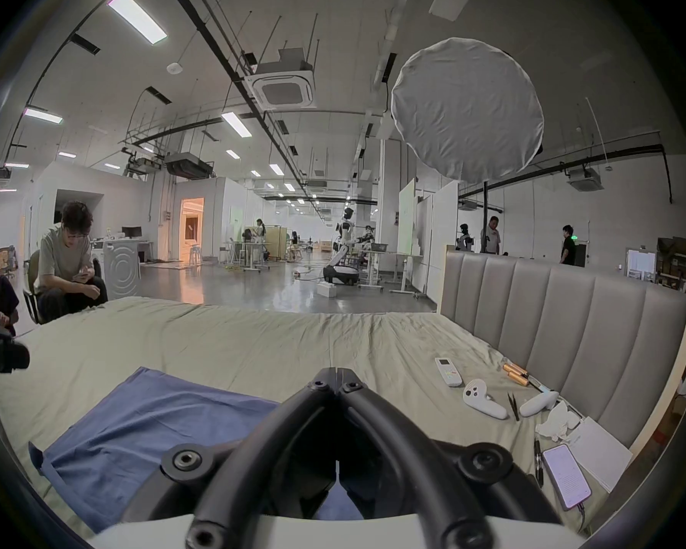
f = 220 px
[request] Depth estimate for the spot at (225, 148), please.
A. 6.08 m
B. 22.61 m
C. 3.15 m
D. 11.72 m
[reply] A
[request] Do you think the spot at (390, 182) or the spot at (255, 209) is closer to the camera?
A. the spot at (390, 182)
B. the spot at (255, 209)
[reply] A
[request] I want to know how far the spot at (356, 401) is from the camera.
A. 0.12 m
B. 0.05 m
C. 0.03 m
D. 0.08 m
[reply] D
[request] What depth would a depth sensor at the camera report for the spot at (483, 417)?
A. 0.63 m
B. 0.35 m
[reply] B
